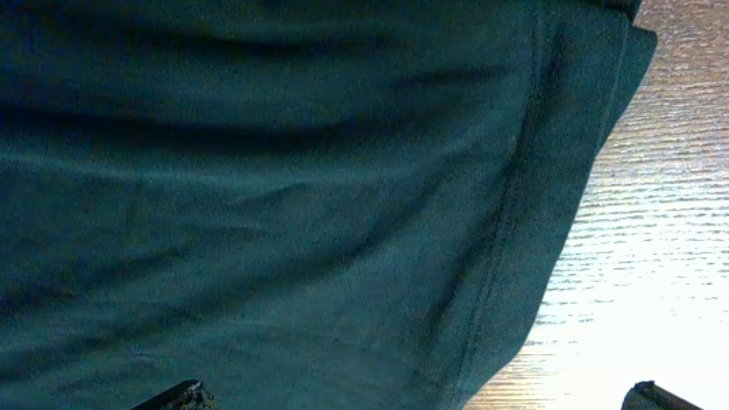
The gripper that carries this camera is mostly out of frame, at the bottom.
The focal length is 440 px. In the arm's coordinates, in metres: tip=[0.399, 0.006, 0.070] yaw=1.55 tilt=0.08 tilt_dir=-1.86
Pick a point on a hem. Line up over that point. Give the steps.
Hem: pixel (508, 274)
Spot straight below the gripper: (432, 254)
Error right in the picture ≈ 0.028 m
Error up in the picture ≈ -0.007 m
Picture right, in the arm's axes = (cos(yaw), sin(yaw)) = (cos(1.55), sin(1.55)) = (0.021, 1.000)
Picture up, in the arm's axes = (-sin(yaw), cos(yaw)) = (-1.000, 0.021)
Move = error right × picture right + error up × picture up = 0.028 × (0.021, 1.000) + (-0.007) × (-1.000, 0.021) = (0.008, 0.028) m
Goal = tip + move = (0.399, 0.006) + (0.008, 0.028) = (0.407, 0.034) m
Length of the move = √(0.008² + 0.028²) = 0.029 m
Lined up to begin with (within 0.02 m)? 0.029 ≥ 0.02, so no
